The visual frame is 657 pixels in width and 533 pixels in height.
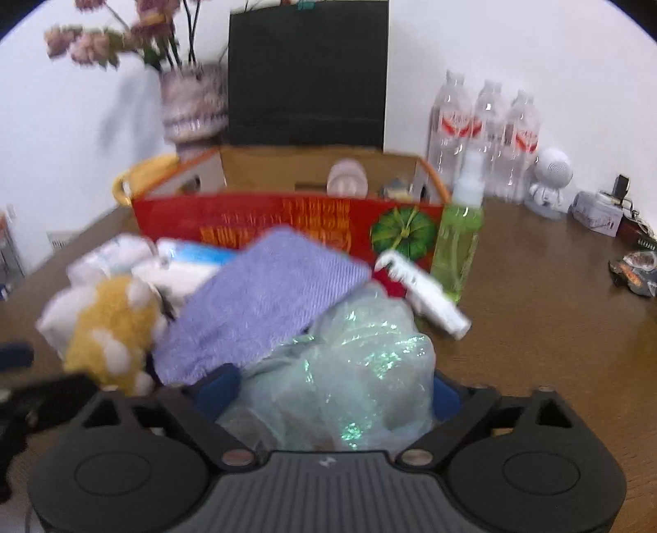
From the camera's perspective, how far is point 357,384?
0.381 feet

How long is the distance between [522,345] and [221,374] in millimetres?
214

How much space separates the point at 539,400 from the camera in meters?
0.071

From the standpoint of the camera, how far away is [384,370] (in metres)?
0.118

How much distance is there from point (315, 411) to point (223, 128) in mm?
524

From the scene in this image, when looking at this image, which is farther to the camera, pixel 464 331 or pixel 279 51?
pixel 279 51

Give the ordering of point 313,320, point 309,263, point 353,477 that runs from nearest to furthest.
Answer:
point 353,477 < point 313,320 < point 309,263

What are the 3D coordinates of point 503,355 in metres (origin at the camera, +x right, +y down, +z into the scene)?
(0.128, 0.044, 0.197)

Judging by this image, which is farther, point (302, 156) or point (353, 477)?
point (302, 156)

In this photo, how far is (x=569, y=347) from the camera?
0.198 m

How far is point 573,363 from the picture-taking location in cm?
18.4

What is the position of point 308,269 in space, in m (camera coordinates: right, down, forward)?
(-0.013, -0.016, 0.190)

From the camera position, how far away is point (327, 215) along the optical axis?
0.831 ft

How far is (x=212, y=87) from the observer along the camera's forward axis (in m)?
0.408

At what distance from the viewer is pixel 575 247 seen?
1.167ft

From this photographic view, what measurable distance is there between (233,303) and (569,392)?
0.242 m

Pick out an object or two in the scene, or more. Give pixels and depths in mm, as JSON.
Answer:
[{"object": "open red-and-orange cardboard box", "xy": [263, 215], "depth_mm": 262}, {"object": "white tube", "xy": [427, 293], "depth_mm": 213}, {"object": "lilac woven cloth", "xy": [263, 295], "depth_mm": 179}, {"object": "upright green spray bottle", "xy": [458, 242], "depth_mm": 208}]

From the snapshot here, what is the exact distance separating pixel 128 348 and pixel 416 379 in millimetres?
149
